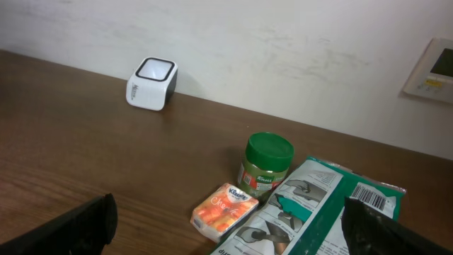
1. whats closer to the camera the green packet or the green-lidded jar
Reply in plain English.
The green packet is closer to the camera.
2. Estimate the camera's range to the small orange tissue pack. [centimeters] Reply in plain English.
Its depth is about 29.0 cm.
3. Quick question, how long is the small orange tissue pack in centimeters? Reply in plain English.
close to 7.7 cm
